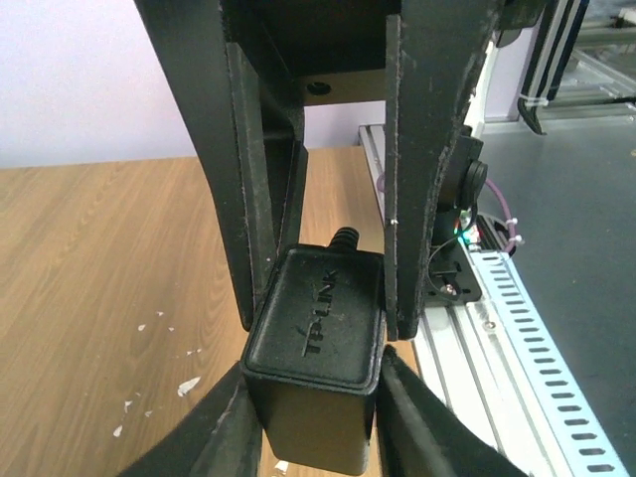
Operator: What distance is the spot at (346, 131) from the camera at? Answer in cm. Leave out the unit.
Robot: 70.5
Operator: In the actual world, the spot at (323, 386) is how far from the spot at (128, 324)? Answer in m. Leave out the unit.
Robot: 0.393
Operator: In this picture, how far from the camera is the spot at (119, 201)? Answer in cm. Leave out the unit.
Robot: 57.2
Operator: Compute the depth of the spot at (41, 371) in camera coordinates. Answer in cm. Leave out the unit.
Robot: 36.7
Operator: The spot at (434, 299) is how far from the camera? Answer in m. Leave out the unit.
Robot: 0.396
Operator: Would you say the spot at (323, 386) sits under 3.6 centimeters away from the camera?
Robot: no
